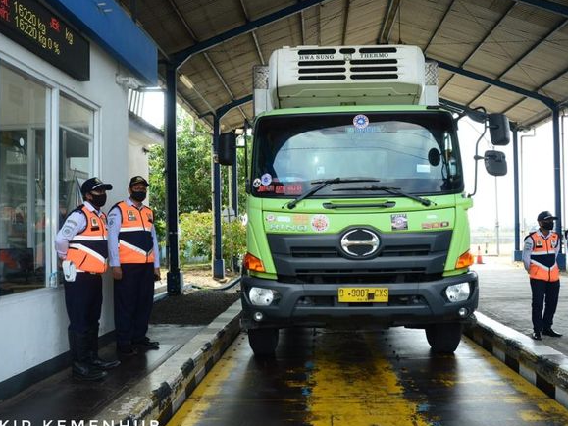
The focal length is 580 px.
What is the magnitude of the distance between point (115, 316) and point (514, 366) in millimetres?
4289

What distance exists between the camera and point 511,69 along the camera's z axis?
16.7 metres

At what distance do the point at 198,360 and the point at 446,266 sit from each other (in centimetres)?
261

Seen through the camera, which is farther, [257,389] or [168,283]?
[168,283]

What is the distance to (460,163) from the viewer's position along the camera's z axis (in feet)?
18.7

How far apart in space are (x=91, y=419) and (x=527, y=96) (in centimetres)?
1771

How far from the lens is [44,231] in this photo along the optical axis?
5755 mm

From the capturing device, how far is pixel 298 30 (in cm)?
1518

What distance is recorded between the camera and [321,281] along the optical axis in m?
5.35

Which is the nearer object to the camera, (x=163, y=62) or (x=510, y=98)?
(x=163, y=62)

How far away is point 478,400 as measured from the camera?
16.1 feet

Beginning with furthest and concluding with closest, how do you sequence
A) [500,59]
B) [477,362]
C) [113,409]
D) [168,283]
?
1. [500,59]
2. [168,283]
3. [477,362]
4. [113,409]

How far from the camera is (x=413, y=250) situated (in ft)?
17.4

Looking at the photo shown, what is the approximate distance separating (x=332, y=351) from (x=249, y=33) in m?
9.08

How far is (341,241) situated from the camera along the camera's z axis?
5243 mm

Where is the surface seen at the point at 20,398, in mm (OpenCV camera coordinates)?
(-2137, 1497, 4664)

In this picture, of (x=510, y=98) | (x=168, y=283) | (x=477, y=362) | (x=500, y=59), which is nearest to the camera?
(x=477, y=362)

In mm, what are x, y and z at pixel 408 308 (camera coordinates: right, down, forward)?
(1128, 866, 5218)

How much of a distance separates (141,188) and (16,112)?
140cm

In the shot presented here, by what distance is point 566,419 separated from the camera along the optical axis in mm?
4495

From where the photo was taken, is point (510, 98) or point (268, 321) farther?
point (510, 98)

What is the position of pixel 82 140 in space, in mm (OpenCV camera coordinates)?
(-2247, -805, 6463)

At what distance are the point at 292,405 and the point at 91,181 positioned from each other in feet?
8.93
